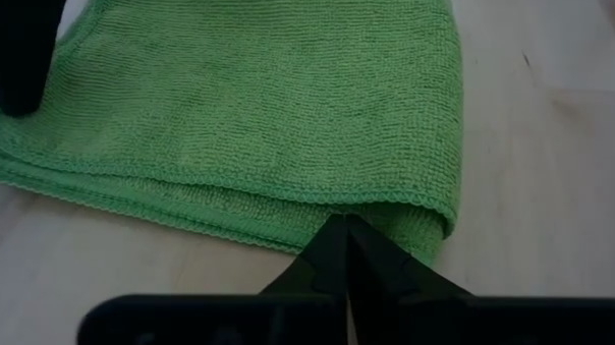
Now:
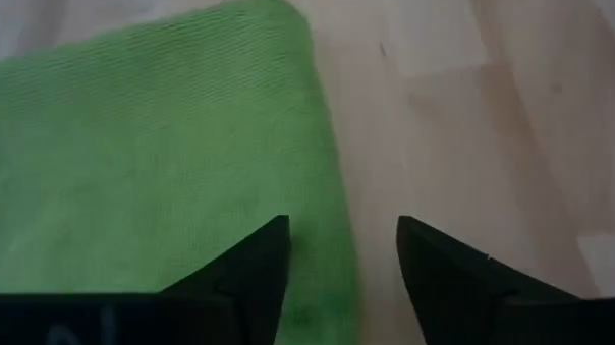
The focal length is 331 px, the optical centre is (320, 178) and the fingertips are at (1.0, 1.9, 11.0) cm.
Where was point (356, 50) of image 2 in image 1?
[500, 56]
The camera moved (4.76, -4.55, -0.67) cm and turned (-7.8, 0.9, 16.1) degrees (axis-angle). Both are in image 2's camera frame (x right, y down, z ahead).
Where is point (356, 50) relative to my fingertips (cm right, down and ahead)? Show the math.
Same point in image 1: (500, 56)
Lens distortion: small
With the camera's turn undone = (500, 56) rotated by (7.8, -0.9, -16.1) degrees = (456, -45)
Disparity in x = 456 − 356 = 100 px
Pixels from centre = 456 − 320 = 136 px
Depth = (focal length × move right − pixels from centre × move ahead) ÷ disparity = (331 × 4.76 − 136 × (-0.67)) ÷ 100 = (1575.56 − (-91.12)) ÷ 100 = 1666.68 ÷ 100 = 16.7 cm
Right of the camera = (x − centre x) × depth ÷ focal length = (356 − 320) × 16.7 ÷ 331 = 1.8 cm
Down from the camera = (y − centre y) × depth ÷ focal length = (50 − 178) × 16.7 ÷ 331 = -6.5 cm
From the fingertips = (right, down, depth) − fingertips = (1.8, -6.5, 16.7) − (1.0, 1.9, 11.0) = (0.8, -8.4, 5.7) cm
Between the fingers? no
